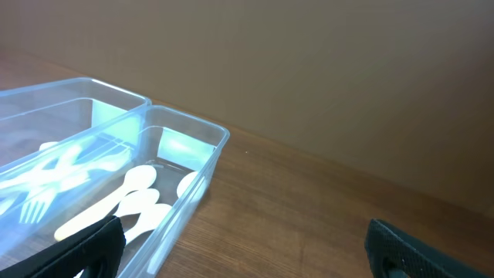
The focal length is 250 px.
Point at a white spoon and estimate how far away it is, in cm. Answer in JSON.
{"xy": [140, 180], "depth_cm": 36.4}
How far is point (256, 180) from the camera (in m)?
0.457
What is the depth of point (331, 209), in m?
0.442
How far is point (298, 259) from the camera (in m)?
0.324
